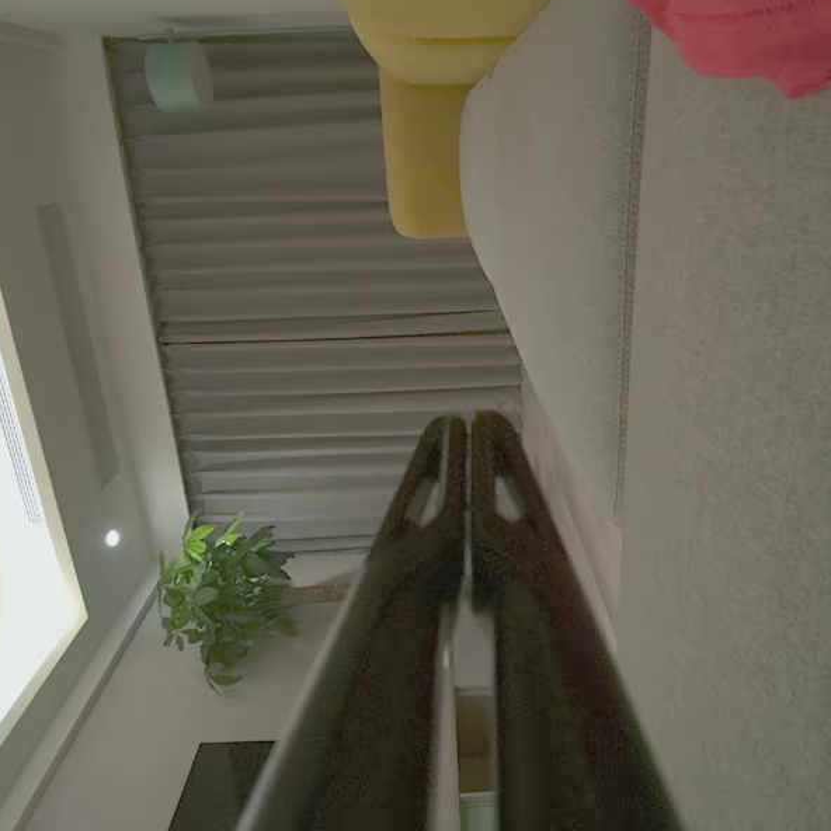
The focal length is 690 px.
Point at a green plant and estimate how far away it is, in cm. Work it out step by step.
Pixel: (219, 587)
Opposite edges: (166, 642), (276, 550)
Apparent size = sqrt((276 - 166)^2 + (642 - 550)^2) = 143 px
Physical size: about 67.1 cm
Depth = focal length * physical size / apparent size = 690 * 67.1 / 143 = 323.8 cm
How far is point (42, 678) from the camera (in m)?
2.827
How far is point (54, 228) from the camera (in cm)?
330.1
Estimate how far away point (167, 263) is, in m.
3.653
